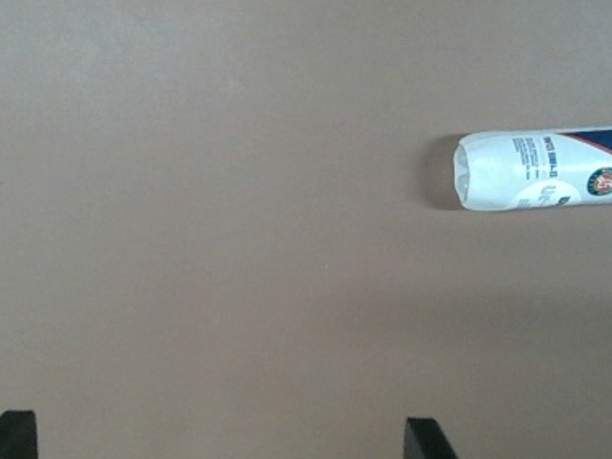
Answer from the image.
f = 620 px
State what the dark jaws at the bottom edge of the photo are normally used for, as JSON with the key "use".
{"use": "gripping and holding objects"}
how far point (61,321) from the can at pixel (585,166)
around 54.9 cm
From the viewpoint of this shot, is point (175,400) under 30 cm away?
no
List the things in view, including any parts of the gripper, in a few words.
White printed cylindrical package, two dark gripper fingertips
How far into the scene is the can at pixel (585,166), counting from the camera?
around 57.3 cm
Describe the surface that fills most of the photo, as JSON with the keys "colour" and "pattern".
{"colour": "greyish brown", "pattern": "plain"}
Let me know the depth of point (397,413).
around 68.7 cm
